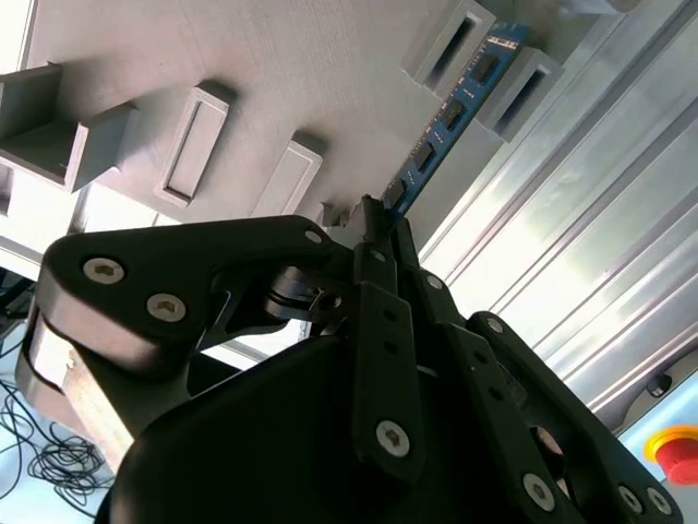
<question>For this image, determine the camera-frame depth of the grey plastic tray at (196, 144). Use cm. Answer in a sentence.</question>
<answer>Seen from the camera, the grey plastic tray at (196, 144) lies at a depth of 19.8 cm.</answer>
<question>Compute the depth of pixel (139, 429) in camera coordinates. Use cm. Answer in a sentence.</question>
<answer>From where the picture was taken, pixel (139, 429) is about 6.5 cm away.</answer>
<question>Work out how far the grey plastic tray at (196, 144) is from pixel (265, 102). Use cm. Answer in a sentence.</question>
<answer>The grey plastic tray at (196, 144) and pixel (265, 102) are 3.7 cm apart.</answer>
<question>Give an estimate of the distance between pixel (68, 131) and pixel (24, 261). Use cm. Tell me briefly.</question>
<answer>The straight-line distance between pixel (68, 131) and pixel (24, 261) is 9.7 cm.</answer>
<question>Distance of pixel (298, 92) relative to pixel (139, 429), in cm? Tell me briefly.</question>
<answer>The distance separating pixel (139, 429) and pixel (298, 92) is roughly 16.4 cm.</answer>
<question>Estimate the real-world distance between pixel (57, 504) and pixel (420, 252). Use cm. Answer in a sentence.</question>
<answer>The direct distance between pixel (57, 504) and pixel (420, 252) works out to 191.6 cm.</answer>
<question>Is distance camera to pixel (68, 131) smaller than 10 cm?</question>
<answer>no</answer>
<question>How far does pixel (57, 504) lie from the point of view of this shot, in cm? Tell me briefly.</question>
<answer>The image puts pixel (57, 504) at a depth of 154.4 cm.</answer>
